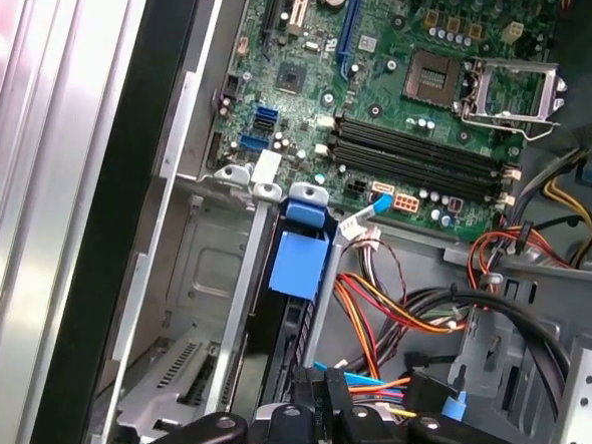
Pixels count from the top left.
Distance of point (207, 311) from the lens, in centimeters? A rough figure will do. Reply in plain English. The estimated depth of point (207, 311) from the camera is 32 centimeters.
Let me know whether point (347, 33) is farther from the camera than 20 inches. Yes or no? No
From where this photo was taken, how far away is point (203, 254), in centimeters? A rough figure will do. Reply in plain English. Relative to the camera, point (203, 254) sits at a depth of 33 centimeters.
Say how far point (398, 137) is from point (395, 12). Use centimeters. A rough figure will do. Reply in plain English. Point (395, 12) lies at a distance from point (398, 137) of about 10 centimeters.
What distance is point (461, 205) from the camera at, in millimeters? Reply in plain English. Along the camera's viewing axis, point (461, 205) is 317 millimeters out.
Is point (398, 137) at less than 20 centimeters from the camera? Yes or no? No
